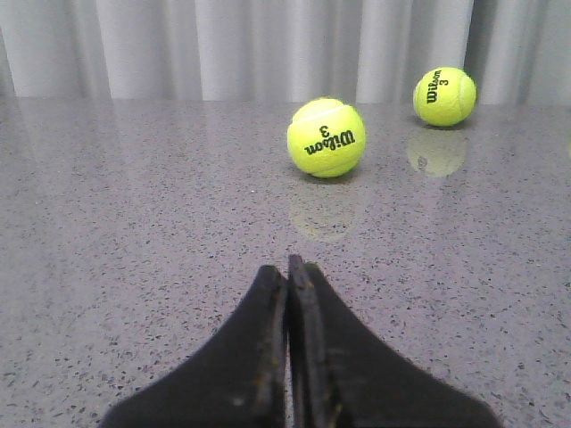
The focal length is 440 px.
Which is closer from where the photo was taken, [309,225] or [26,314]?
[26,314]

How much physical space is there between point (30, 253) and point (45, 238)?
1.9cm

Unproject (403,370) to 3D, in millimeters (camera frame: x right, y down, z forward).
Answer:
(19, 28, 70)

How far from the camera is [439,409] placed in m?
0.060

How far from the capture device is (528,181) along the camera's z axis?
374 millimetres

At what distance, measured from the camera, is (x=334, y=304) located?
0.310 feet

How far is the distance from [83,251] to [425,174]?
281 millimetres

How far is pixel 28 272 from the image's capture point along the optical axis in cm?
26.3

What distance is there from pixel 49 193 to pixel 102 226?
0.088m

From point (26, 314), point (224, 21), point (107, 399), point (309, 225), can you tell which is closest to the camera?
point (107, 399)

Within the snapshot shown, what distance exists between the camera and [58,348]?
0.208 metres

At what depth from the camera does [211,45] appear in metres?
0.620

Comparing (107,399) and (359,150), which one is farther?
(359,150)

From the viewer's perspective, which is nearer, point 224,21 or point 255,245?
point 255,245

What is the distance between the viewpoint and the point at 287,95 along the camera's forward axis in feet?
2.136

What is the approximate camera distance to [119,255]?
27.8 cm

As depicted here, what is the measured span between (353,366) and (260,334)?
19mm

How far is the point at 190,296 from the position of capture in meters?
0.240

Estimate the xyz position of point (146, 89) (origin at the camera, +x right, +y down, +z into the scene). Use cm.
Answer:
(-21.1, -15.8, 66.4)

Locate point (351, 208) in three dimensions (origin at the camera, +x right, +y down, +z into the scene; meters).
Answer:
(0.050, 0.011, 0.333)

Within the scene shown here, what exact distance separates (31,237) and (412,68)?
1.720ft

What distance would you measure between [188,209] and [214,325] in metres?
0.133

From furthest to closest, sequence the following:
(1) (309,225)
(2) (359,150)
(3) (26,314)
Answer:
(2) (359,150) → (1) (309,225) → (3) (26,314)
